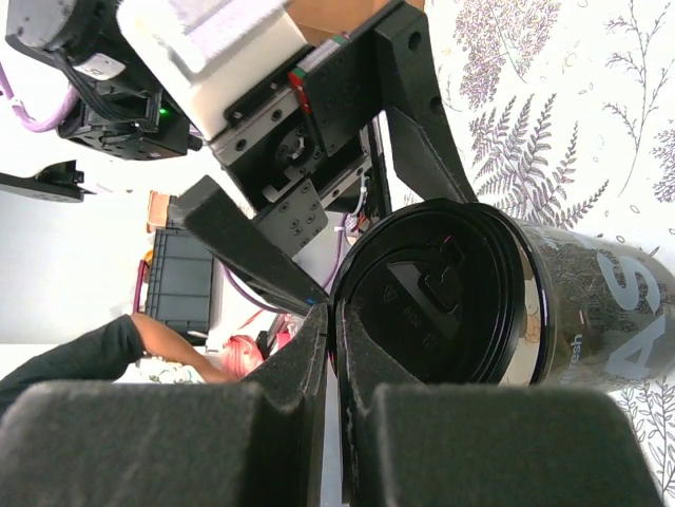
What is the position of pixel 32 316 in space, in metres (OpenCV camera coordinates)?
(-1.717, 0.327, 2.301)

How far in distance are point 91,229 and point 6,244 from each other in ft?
1.467

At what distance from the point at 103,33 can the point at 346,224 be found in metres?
0.458

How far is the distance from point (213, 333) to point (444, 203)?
7.414ft

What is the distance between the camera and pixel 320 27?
1.337ft

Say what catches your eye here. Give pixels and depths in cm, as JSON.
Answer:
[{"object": "round black plastic sip lid", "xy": [432, 297], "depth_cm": 15.4}]

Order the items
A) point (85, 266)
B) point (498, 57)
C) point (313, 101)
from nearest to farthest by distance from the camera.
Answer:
point (313, 101)
point (498, 57)
point (85, 266)

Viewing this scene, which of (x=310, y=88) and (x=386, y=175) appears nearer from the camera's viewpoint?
(x=310, y=88)

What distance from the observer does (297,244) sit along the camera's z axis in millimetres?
239

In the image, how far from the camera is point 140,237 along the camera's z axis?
2.576 metres

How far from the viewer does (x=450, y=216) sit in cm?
15.5

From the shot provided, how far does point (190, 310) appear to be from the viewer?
91.43 inches

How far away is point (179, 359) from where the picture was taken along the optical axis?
100.7 centimetres

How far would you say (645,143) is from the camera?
0.195m

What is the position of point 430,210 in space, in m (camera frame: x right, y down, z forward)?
(0.035, -0.018, 0.156)

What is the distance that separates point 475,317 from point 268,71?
125 millimetres

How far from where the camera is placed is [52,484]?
2.9cm

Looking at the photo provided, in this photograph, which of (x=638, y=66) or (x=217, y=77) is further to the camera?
(x=638, y=66)
